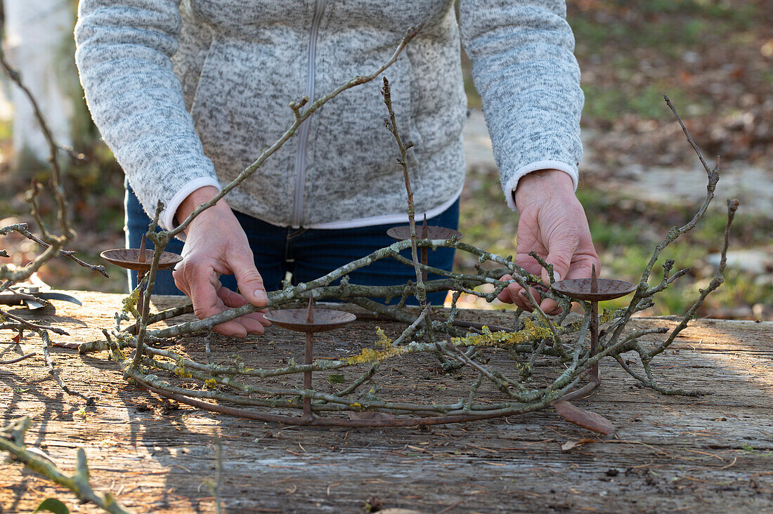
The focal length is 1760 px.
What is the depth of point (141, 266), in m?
2.11
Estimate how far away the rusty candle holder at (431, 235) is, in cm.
223.6
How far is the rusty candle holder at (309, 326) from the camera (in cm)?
191.8
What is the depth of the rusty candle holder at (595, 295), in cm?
201.8
